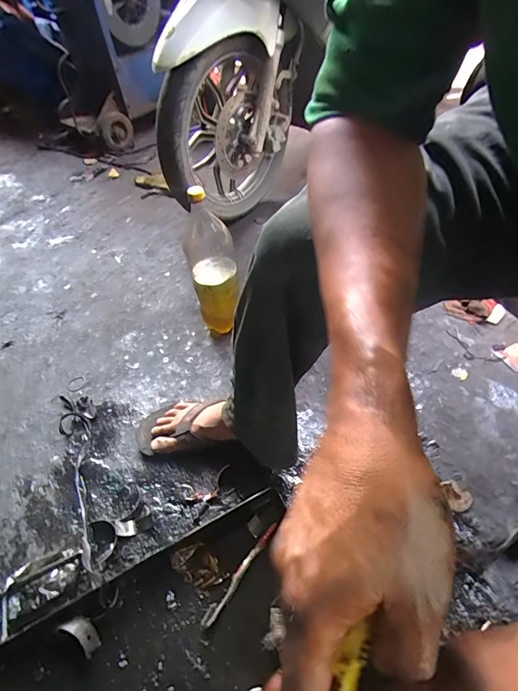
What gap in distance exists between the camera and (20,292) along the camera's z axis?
1.135m

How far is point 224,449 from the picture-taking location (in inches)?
27.83

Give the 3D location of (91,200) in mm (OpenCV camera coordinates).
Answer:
(-652, -565, 1486)

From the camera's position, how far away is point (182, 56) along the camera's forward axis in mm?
796

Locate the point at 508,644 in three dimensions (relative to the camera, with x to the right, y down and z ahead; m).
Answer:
(0.116, 0.139, 0.178)

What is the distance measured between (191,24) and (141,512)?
3.124ft

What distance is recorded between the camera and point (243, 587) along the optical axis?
57.1 centimetres

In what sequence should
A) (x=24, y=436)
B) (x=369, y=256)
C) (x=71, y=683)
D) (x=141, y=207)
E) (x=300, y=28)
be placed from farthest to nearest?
(x=141, y=207)
(x=300, y=28)
(x=24, y=436)
(x=71, y=683)
(x=369, y=256)

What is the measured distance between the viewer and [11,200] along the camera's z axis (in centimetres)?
154.2

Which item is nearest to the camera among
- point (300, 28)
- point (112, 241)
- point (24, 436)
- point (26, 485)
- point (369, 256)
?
point (369, 256)

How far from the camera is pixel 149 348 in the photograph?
93.2 cm

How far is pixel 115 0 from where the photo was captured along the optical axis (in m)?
1.219

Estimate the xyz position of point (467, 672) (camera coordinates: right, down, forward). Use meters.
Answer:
(0.095, 0.149, 0.174)

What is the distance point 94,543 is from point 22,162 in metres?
1.855

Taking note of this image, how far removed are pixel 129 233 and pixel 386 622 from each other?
52.09 inches

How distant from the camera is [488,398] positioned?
2.518 ft

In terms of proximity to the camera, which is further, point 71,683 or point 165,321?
point 165,321

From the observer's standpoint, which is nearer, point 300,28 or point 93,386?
point 93,386

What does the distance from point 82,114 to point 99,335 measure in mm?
1267

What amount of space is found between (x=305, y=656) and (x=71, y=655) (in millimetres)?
563

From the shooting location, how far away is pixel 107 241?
1268mm

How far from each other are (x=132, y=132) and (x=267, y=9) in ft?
3.455

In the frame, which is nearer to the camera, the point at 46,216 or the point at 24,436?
the point at 24,436
